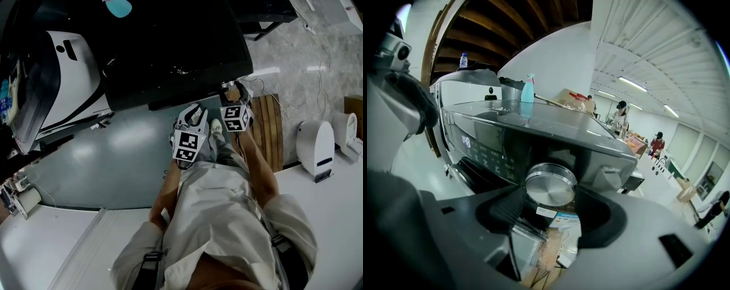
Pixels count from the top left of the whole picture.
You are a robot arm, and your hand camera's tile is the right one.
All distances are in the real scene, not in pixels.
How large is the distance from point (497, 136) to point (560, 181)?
0.09 meters

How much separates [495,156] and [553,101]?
88.8 cm

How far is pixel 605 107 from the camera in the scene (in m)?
5.19

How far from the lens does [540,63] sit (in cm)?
112.6

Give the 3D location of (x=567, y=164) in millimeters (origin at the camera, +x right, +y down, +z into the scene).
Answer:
(22, 25, 94)

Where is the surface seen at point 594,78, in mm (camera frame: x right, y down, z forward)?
(2407, -3331, 3478)

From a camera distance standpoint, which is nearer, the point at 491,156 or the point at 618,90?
the point at 491,156

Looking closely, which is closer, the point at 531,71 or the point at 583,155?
the point at 583,155

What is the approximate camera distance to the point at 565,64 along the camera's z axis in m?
1.08

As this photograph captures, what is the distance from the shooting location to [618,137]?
0.14 metres

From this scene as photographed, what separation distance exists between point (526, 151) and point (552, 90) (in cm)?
154.3

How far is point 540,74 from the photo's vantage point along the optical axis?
4.025 ft

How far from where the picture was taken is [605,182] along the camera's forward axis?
0.09 metres

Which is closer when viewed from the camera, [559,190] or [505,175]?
[559,190]

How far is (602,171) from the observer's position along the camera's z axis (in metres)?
0.09

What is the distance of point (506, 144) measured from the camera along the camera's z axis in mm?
100

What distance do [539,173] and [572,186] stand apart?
4.0 cm
